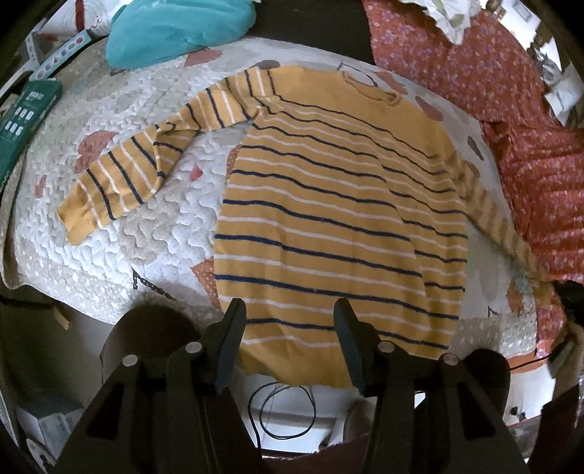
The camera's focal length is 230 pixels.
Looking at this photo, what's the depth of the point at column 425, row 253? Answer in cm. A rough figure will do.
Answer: I'd say 26 cm.
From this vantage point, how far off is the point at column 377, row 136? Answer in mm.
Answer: Roughly 326 mm.
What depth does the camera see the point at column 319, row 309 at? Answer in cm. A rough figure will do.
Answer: About 23 cm from the camera.
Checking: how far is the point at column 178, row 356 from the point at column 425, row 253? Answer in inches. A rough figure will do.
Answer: roughly 12 in
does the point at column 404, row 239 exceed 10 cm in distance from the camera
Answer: yes
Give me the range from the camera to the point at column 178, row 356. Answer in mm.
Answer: The camera is 68 mm from the point at column 178, row 356.
